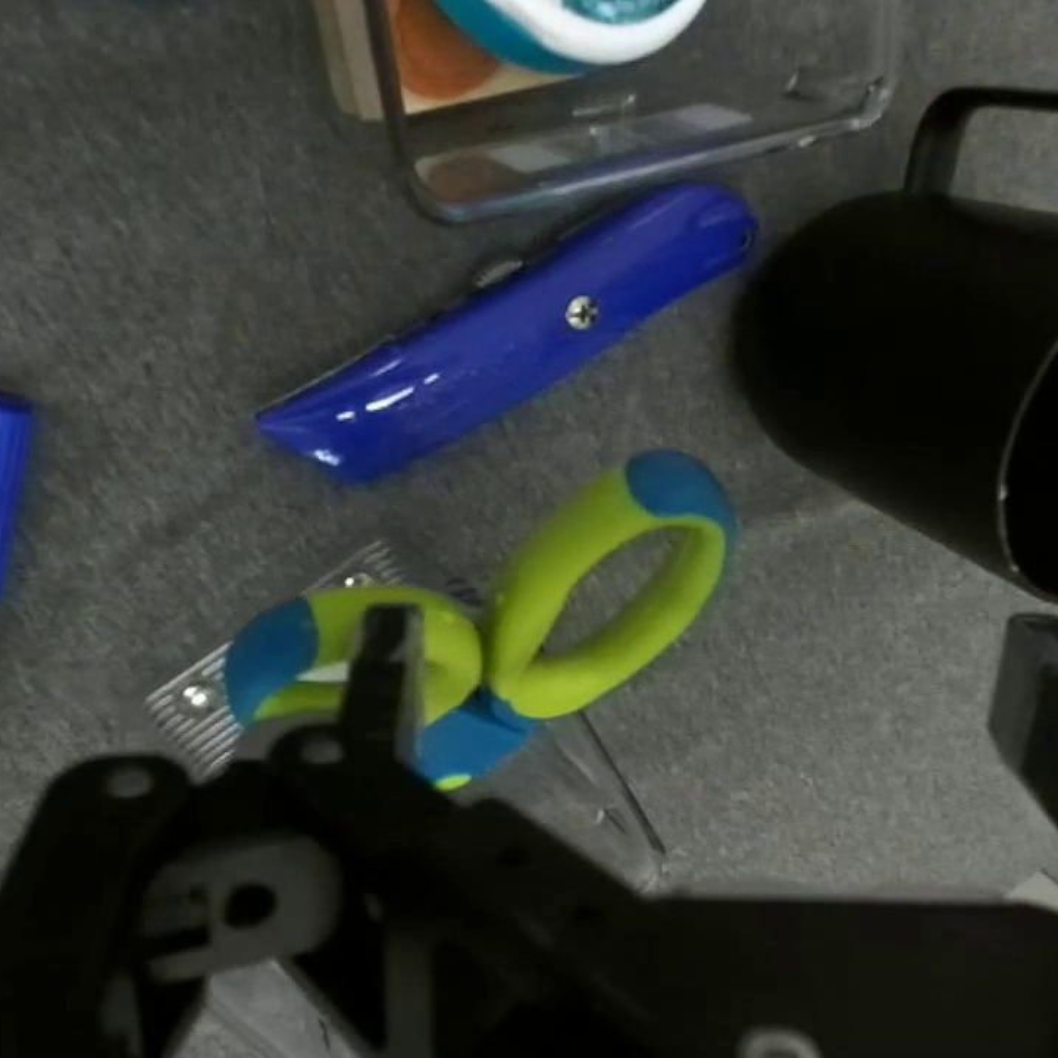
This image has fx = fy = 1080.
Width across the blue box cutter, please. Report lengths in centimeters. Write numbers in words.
three centimetres
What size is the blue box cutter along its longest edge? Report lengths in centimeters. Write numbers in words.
thirteen centimetres
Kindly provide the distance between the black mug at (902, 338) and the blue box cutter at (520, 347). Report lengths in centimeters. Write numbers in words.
nine centimetres
